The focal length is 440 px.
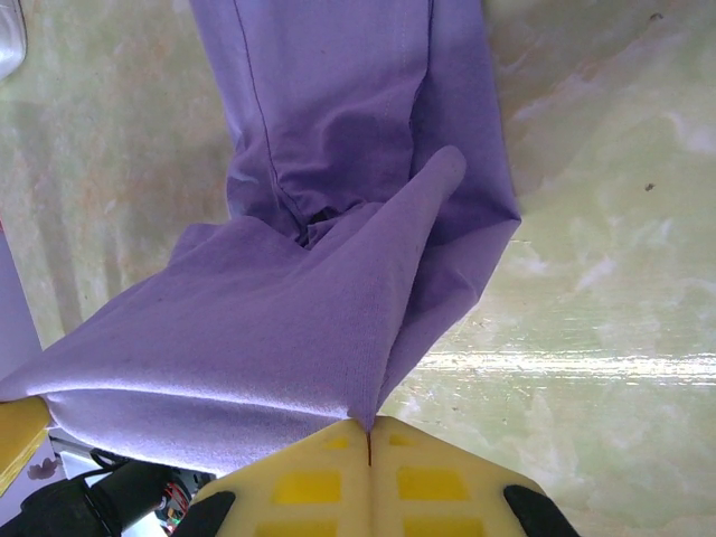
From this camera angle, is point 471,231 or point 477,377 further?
point 477,377

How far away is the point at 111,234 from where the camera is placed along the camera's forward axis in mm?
458

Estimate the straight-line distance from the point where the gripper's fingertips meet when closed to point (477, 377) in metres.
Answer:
0.19

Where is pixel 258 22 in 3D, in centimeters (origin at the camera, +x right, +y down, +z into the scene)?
(-6.5, -15.7, 27.5)

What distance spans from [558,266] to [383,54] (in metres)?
0.15

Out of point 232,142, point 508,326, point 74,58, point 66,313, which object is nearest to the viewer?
point 508,326

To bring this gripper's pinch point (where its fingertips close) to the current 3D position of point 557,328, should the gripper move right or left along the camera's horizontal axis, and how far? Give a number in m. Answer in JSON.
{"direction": "right", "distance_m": 0.105}

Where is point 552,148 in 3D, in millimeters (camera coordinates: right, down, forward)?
(95, -60, 216)

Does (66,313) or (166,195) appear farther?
(66,313)

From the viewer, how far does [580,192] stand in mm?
214

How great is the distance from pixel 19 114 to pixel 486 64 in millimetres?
553

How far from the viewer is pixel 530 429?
0.842 feet

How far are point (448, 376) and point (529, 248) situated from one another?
9.8 centimetres

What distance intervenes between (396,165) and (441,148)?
37mm

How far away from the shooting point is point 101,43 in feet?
1.28

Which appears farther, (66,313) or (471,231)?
(66,313)

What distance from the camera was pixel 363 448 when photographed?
0.08m

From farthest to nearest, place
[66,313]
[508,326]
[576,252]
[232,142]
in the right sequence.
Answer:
[66,313] > [232,142] > [508,326] > [576,252]

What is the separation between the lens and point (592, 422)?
0.776 ft

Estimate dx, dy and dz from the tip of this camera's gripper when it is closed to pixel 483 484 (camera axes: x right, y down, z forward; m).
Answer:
(0.016, -0.005, -0.029)

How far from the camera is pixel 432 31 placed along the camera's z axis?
0.23 m

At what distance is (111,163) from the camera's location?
0.43 m

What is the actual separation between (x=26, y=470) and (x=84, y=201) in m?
0.48

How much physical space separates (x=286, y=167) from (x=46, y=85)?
1.183 feet

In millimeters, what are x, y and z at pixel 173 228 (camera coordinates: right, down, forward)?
(-171, -37, 397)

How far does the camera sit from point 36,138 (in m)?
0.50

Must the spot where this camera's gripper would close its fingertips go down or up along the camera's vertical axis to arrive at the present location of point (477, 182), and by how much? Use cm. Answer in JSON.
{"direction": "up", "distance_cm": 8.3}
